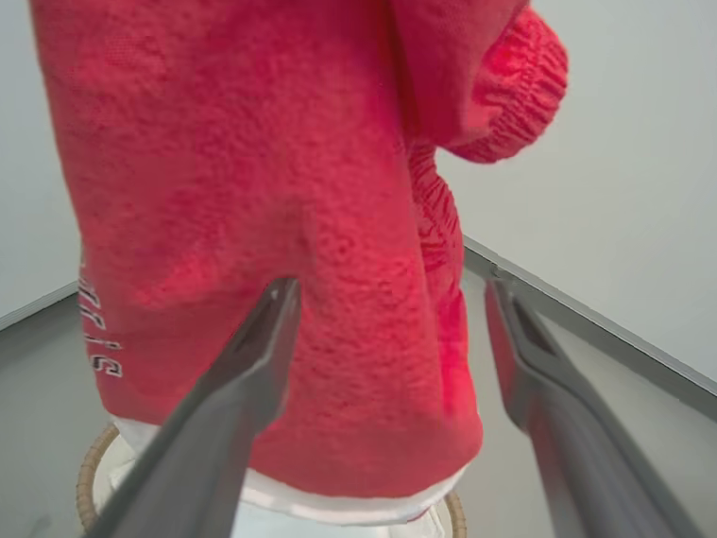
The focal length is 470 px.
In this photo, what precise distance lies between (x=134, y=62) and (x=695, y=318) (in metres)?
0.66

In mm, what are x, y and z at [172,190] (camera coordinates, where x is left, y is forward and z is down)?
(46, 115, -19)

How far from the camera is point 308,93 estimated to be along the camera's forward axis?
4.08 inches

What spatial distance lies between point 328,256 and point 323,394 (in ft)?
0.14

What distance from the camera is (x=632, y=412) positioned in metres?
0.63

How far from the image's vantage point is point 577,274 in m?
0.63

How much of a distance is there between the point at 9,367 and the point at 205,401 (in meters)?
0.69

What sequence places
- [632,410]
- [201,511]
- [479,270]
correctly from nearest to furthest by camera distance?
1. [201,511]
2. [632,410]
3. [479,270]

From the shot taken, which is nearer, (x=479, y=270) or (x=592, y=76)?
(x=592, y=76)

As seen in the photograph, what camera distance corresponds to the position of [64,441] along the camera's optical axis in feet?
1.79

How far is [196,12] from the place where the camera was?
0.312ft

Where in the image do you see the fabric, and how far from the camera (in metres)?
(264, 150), 0.110 metres

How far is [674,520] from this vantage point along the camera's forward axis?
0.183 feet

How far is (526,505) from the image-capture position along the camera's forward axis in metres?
0.53

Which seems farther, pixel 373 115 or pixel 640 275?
pixel 640 275

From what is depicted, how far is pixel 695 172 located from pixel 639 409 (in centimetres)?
34.0

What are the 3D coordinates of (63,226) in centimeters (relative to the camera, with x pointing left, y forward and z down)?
(35.6, 56.6, -5.1)

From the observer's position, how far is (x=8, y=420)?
55.8 cm
